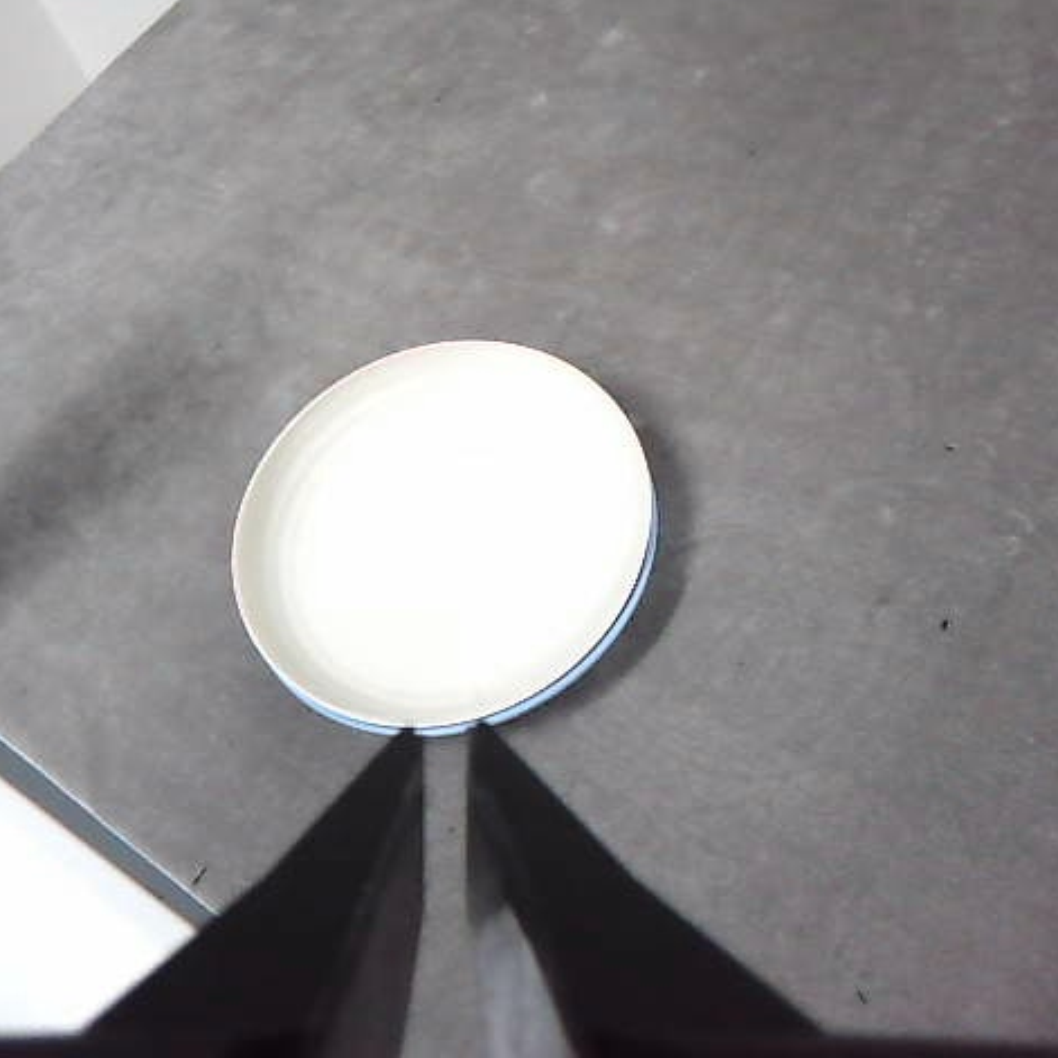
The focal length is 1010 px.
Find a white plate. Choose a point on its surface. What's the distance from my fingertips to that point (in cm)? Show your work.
Where the fingertips would meet: pixel (448, 758), depth ≈ 12.3 cm
White plate: pixel (445, 535), depth ≈ 48.8 cm
Forward = object depth - fingertip depth = 48.8 - 12.3 = 36.5 cm
Right of the fingertips ≈ 0.2 cm
Down from the fingertips ≈ -2.0 cm
Total distance = sqrt(forward^2 + right^2 + down^2) = sqrt(36.5^2 + 0.2^2 + (-2.0)^2) = 36.6 cm
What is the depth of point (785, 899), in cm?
37.1
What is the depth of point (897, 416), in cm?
46.4
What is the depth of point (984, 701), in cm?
38.8
